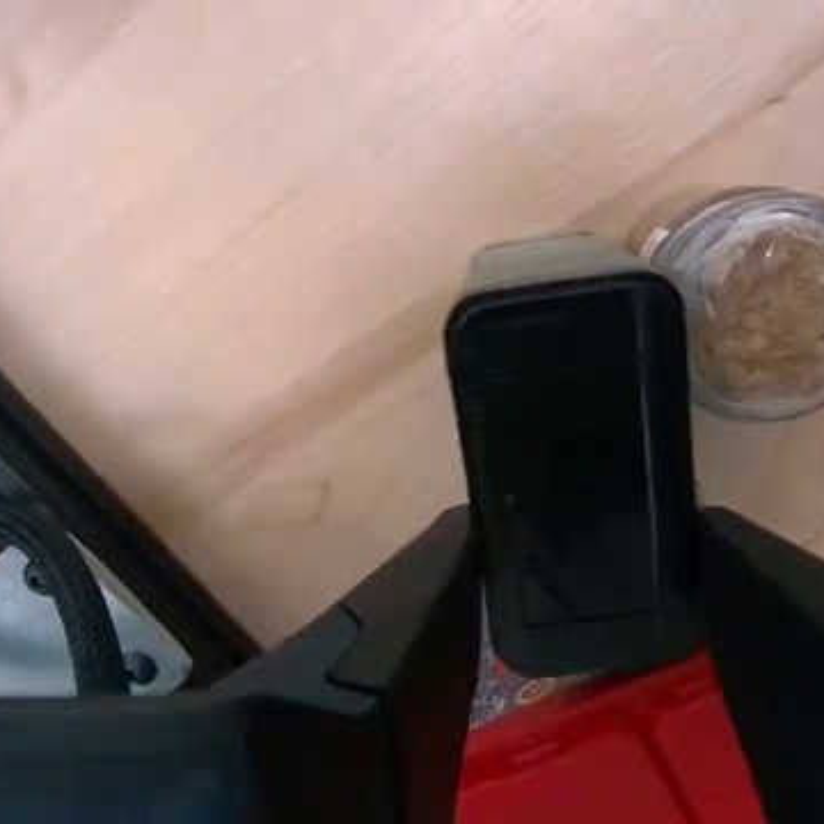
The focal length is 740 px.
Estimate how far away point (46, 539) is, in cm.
15.2
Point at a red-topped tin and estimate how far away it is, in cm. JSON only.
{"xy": [607, 745], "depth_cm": 11.1}
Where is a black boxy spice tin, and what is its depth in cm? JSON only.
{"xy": [573, 436], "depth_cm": 9.6}
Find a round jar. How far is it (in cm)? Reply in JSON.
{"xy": [772, 300], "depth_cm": 11.8}
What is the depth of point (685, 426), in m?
0.097
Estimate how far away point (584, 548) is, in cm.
10.0
